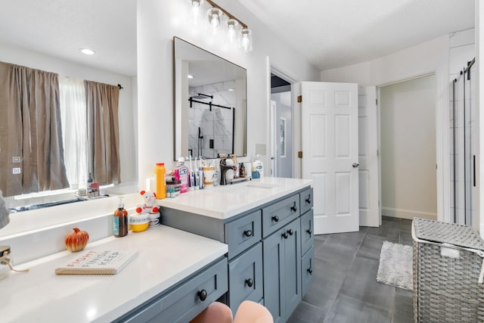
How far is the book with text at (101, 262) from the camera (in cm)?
77.8
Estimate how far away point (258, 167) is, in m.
2.09
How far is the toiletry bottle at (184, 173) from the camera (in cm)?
142.7
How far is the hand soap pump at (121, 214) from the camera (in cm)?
107.8
